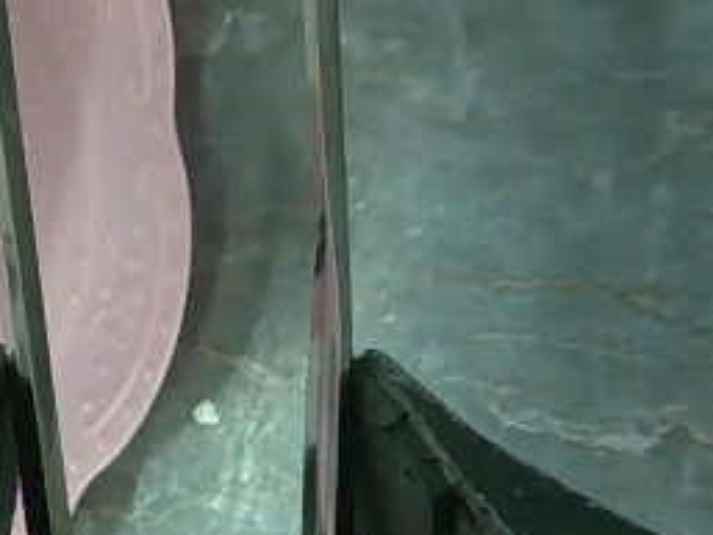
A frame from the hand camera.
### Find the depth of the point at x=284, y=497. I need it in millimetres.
275 mm

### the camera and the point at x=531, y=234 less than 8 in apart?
no

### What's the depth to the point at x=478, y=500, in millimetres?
96 mm

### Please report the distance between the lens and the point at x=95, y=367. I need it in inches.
10.8 in

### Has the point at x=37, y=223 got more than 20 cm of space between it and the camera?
yes

